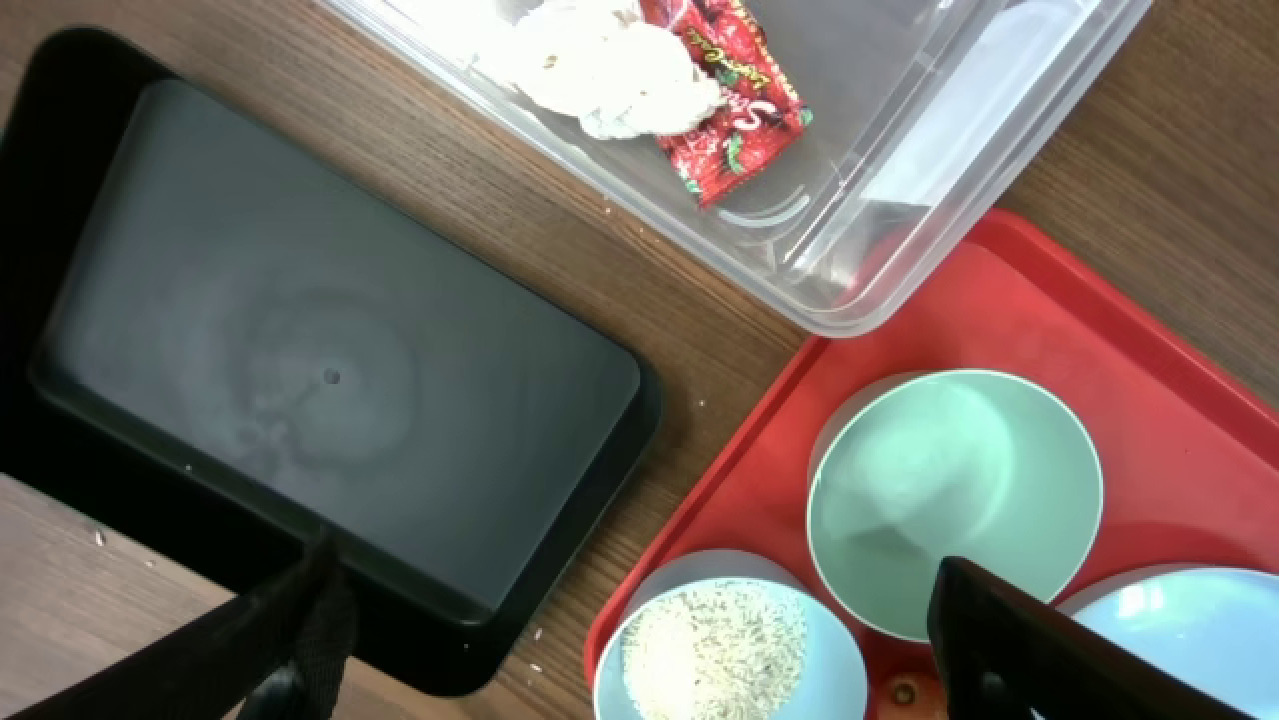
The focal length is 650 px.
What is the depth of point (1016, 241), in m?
0.279
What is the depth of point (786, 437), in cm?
30.5
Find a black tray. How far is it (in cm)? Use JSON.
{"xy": [214, 277], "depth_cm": 29.1}
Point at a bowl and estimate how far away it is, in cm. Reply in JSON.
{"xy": [956, 467], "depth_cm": 30.6}
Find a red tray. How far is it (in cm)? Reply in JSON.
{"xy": [1014, 311], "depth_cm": 29.2}
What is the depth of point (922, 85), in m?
0.266
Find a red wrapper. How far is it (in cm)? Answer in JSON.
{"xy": [722, 153], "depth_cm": 26.1}
